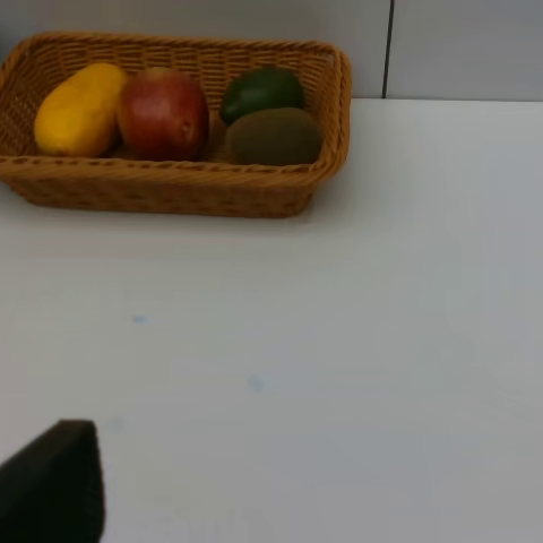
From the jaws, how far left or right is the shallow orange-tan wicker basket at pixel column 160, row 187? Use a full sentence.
The horizontal offset in the image from the tool tip to the shallow orange-tan wicker basket at pixel column 160, row 187 is 11.9 centimetres left.

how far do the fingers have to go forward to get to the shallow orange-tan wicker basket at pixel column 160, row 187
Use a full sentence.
The shallow orange-tan wicker basket at pixel column 160, row 187 lies ahead of the gripper tips, along the gripper axis, by 40.2 centimetres.

